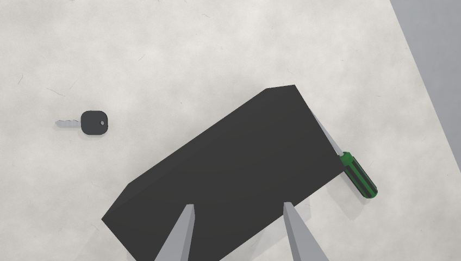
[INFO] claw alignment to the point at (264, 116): Right 2.1 centimeters; up 1.0 centimeters
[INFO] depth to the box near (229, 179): 20.6 centimeters
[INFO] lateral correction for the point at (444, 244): Right 26.8 centimeters
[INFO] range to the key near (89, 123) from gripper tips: 20.5 centimeters
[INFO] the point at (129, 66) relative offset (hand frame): Left 10.6 centimeters; up 3.3 centimeters; forward 17.0 centimeters
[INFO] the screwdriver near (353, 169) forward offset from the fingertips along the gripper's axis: 15.5 centimeters
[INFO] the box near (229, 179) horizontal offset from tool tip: Left 0.5 centimeters
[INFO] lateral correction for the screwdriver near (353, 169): Right
